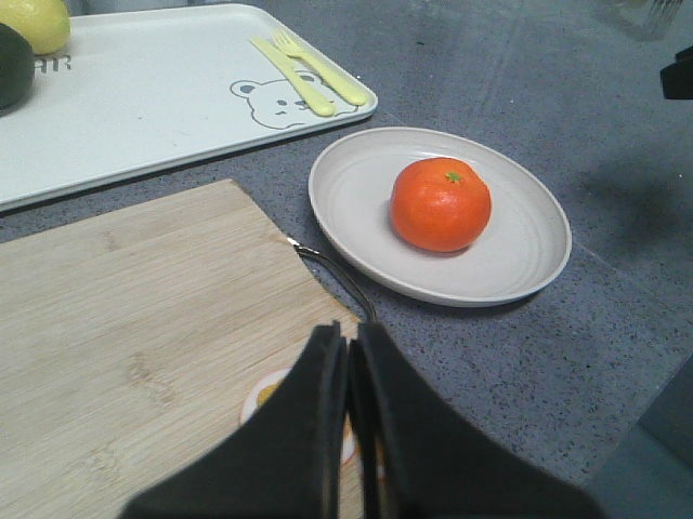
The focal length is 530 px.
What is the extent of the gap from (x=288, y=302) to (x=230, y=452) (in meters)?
0.247

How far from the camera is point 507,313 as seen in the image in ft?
1.189

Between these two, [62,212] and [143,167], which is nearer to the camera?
[62,212]

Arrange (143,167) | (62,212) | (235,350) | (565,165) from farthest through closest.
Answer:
(565,165) → (143,167) → (62,212) → (235,350)

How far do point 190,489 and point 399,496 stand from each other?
2.4cm

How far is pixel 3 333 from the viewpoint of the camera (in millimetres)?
271

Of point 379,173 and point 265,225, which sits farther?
point 379,173

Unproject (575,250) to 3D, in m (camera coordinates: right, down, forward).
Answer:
(0.182, 0.012, 0.426)

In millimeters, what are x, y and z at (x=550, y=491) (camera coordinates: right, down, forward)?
(23, 29, 61)

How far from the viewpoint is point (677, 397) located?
332mm

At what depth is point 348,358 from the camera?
120 mm

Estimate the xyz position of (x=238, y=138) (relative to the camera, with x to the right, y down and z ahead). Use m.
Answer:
(-0.092, -0.082, 0.451)

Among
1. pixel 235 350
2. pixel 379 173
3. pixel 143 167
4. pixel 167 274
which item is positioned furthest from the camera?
pixel 379 173

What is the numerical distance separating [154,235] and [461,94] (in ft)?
1.295

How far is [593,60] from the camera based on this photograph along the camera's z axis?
0.746m

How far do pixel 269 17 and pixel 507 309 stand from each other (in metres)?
0.456

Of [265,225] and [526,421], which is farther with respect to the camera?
[265,225]

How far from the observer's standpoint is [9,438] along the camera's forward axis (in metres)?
0.236

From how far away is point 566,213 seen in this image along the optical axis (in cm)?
46.1

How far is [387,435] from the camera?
7.4cm

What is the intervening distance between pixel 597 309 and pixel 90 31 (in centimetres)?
53.9

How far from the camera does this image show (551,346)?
1.134 feet

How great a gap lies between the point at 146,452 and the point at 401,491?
0.706 ft
